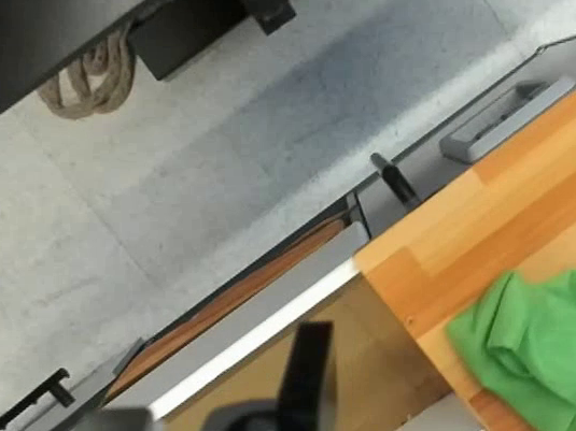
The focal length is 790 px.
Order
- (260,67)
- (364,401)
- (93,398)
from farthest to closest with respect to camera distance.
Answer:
(260,67)
(93,398)
(364,401)

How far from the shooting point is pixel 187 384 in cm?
58.9

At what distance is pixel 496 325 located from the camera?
51.4cm

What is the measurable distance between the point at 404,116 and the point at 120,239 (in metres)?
0.431

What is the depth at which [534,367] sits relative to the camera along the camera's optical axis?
1.638ft

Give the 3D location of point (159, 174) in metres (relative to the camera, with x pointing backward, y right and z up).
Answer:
(-1.141, -0.172, 0.055)

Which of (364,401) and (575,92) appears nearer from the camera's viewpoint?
(575,92)

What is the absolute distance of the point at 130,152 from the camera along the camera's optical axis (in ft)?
3.745

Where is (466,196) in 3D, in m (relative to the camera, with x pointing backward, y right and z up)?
(-0.534, 0.123, 0.014)

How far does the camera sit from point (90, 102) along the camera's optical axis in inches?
44.27

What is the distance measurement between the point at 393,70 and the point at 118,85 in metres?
0.366

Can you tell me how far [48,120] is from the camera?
1.144 m

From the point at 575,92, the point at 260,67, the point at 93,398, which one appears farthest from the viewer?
the point at 260,67

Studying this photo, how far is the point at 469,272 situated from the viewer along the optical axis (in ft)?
1.781

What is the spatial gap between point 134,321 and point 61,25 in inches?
31.27

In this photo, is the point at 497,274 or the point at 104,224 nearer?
the point at 497,274

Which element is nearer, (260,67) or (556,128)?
(556,128)

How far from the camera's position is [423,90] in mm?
1085

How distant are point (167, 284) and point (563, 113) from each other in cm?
74.5

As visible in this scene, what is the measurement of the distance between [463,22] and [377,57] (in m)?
0.126

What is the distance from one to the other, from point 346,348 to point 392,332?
4.1 centimetres

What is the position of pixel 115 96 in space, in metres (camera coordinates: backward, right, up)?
(-1.122, -0.224, 0.158)

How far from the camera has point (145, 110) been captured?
1133 millimetres
